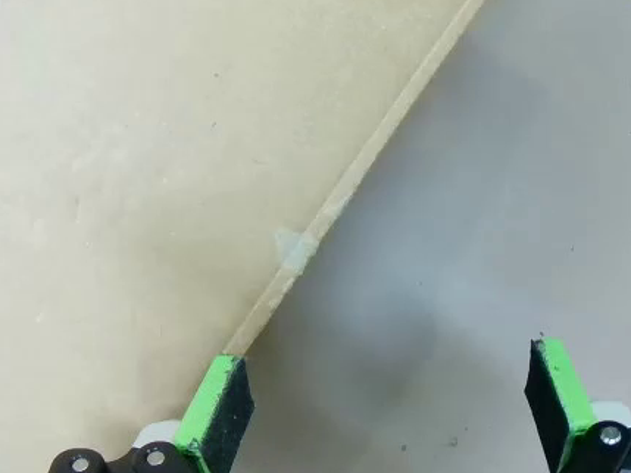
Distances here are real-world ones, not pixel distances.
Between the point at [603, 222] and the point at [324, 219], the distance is 20 centimetres.
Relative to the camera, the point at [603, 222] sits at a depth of 27 centimetres.
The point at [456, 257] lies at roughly 26 centimetres from the camera.
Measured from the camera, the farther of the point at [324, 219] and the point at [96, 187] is the point at [324, 219].
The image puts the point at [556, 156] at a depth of 27 centimetres.
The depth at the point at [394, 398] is 25 centimetres.
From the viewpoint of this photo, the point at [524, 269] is 26 centimetres away.
